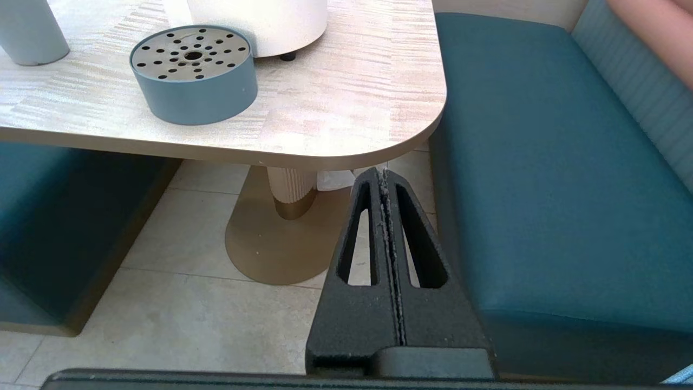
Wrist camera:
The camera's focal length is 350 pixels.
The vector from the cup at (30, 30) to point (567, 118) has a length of 1.009 m.
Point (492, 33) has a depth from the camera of 1.152 m.
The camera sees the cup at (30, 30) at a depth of 0.406 m.
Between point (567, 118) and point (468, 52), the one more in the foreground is point (567, 118).
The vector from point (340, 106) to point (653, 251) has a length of 0.638 m.
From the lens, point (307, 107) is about 0.374 m away.
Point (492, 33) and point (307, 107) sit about 1.039 m from each other.
